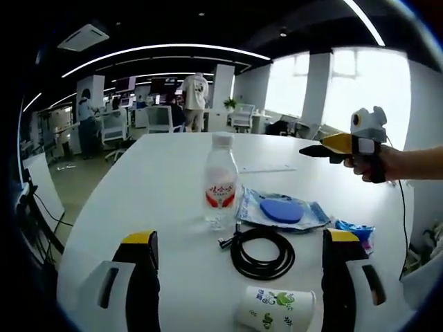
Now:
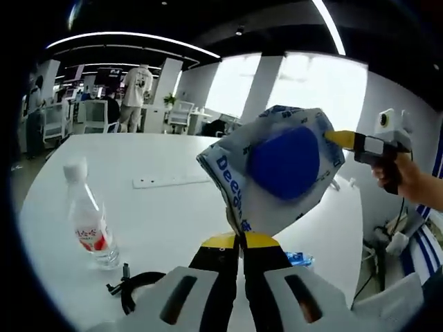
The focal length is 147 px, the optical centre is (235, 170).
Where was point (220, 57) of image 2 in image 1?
[270, 59]
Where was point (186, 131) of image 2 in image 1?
[249, 132]
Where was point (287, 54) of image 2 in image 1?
[333, 50]
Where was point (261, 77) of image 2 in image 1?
[314, 76]
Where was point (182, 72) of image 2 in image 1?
[235, 77]
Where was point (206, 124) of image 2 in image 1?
[269, 125]
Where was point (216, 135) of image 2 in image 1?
[280, 134]
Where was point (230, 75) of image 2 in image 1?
[284, 76]
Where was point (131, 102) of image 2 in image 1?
[194, 107]
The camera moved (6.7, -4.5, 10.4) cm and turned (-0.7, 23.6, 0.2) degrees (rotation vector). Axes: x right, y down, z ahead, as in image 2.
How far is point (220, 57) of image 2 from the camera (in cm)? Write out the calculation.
Same point in image 1: (270, 59)
Lens distortion: too large to triangulate
Depth ≈ 350.5 cm
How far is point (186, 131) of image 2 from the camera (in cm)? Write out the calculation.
Same point in image 1: (249, 132)
Lens distortion: small
Without the rotation = (249, 132) rotated by (0.7, -23.6, -0.2) degrees = (187, 128)
Parallax in y = 128 - 131 = -3 px, too small to triangulate
Depth ≈ 320.4 cm
